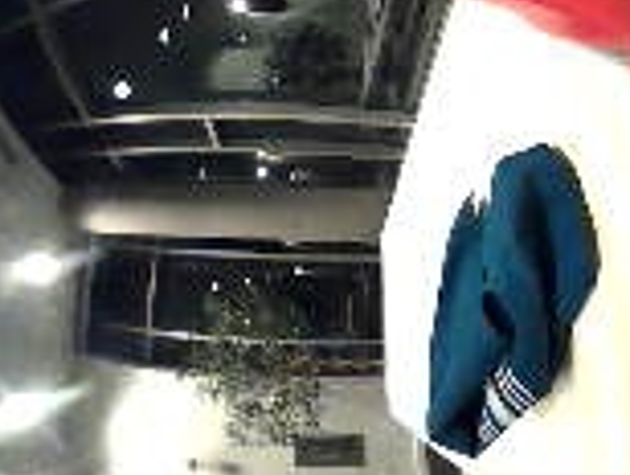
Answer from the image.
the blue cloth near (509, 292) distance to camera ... 24.4 centimeters
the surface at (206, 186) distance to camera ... 328.2 centimeters
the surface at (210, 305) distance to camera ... 276.4 centimeters
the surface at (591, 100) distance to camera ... 19.8 centimeters
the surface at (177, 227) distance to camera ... 330.0 centimeters
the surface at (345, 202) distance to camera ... 314.5 centimeters
